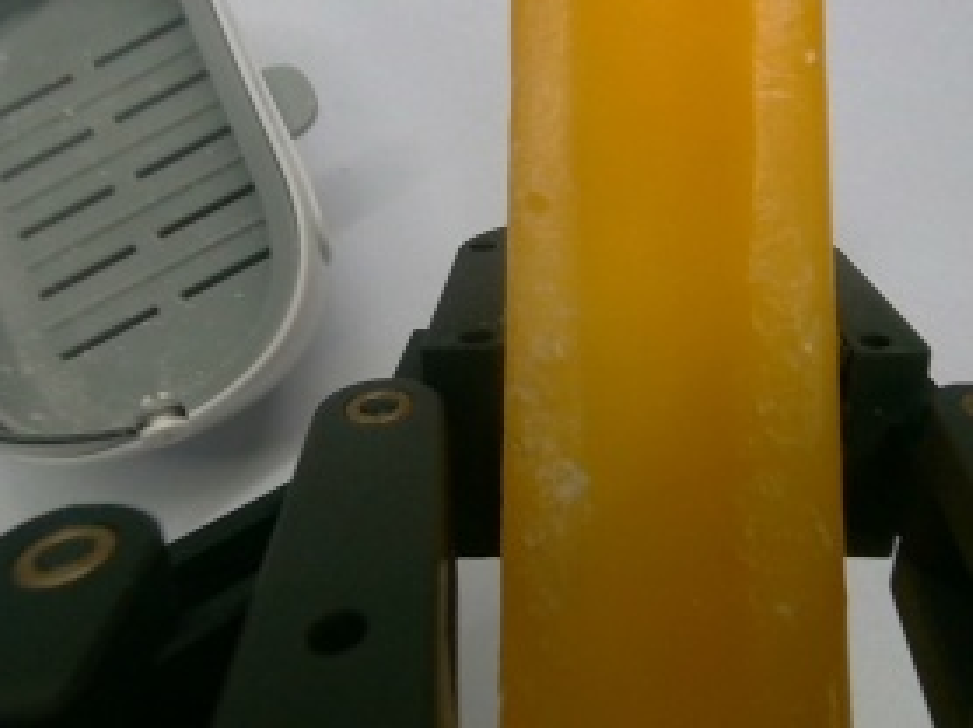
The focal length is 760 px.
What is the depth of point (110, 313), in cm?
17.4
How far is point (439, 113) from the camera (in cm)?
23.4
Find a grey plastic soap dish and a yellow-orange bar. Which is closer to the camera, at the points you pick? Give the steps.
Grey plastic soap dish: at (92, 250), depth ~ 17.7 cm
Yellow-orange bar: at (673, 603), depth ~ 7.0 cm
Compare the depths: 7.0 < 17.7
Closer to the camera: yellow-orange bar
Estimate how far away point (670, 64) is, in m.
0.07
